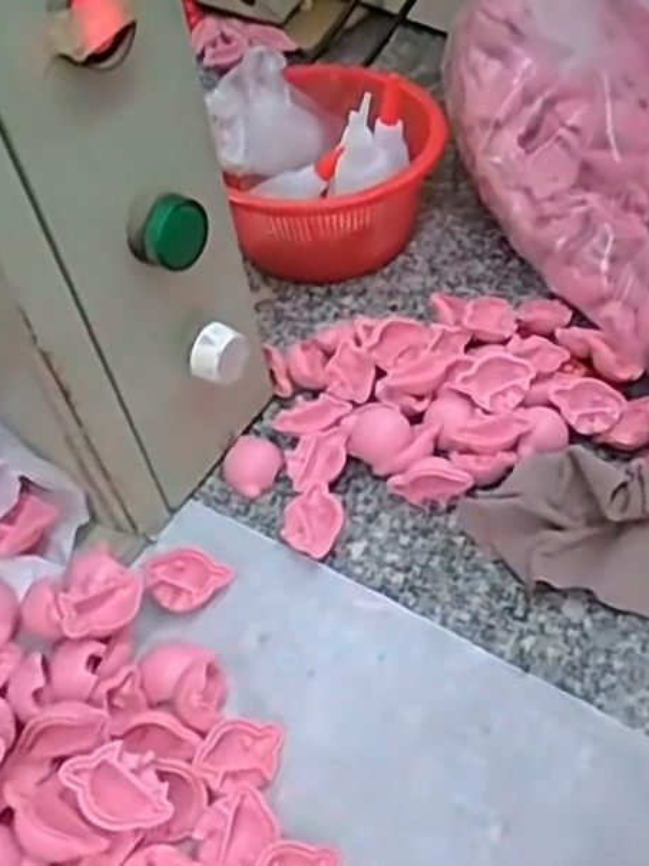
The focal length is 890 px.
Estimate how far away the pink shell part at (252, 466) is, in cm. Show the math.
Edges: (267, 439), (235, 492)
True size ≈ 3.0 cm
Size in the image = √((267 − 235)² + (492 − 439)²) = 62 px
Distance from the camera = focal length × true size / size in the image = 890 × 3.0 / 62 = 43.1 cm
